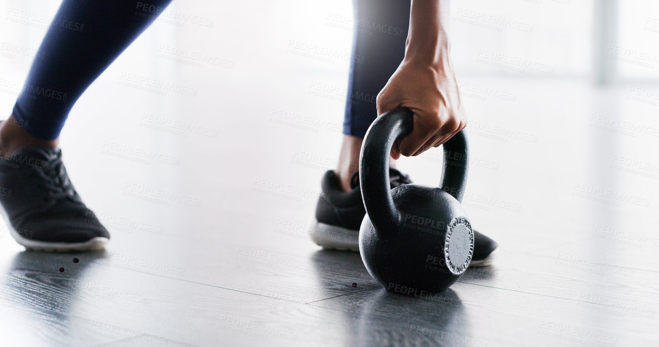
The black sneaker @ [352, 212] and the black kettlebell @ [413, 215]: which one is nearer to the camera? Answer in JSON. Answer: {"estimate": "black kettlebell"}
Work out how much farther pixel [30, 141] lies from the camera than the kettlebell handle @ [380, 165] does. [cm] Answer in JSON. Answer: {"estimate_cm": 39.9}
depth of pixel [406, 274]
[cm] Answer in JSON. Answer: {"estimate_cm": 107.8}
